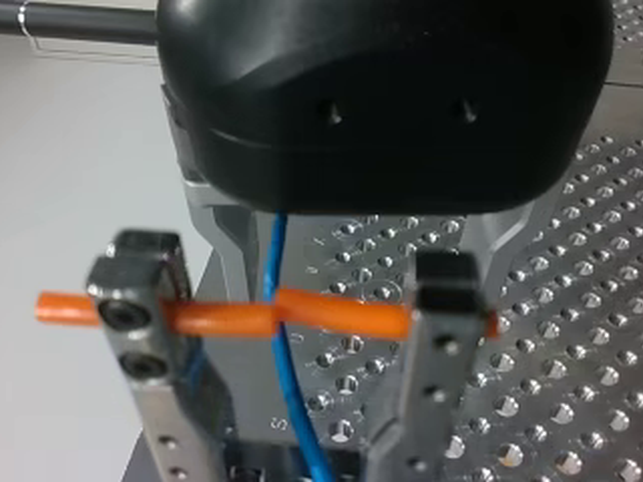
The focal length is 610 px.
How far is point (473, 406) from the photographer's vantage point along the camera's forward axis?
229 millimetres

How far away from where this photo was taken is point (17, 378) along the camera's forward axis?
3.332 feet

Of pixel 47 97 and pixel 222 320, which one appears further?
pixel 47 97

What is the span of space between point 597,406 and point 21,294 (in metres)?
1.148

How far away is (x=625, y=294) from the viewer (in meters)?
0.272

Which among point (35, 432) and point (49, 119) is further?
point (49, 119)

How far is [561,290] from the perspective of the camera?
0.897 ft

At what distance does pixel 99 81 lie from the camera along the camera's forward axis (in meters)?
1.743

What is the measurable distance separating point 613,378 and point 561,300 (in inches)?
1.62

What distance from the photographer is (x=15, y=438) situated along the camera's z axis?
934 mm

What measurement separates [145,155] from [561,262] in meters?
1.344

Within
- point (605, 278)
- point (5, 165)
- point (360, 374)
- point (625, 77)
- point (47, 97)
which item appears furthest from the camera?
point (47, 97)

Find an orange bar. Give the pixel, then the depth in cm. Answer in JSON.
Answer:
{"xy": [218, 318], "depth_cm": 5.0}

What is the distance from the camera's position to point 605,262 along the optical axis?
0.940ft

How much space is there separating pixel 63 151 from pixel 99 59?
45.9 centimetres

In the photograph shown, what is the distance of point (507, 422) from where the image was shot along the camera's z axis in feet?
0.737

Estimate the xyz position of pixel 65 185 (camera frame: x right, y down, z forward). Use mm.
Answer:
(-586, -126, 1403)

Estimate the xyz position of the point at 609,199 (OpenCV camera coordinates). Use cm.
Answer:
(15.0, -2.1, 32.1)
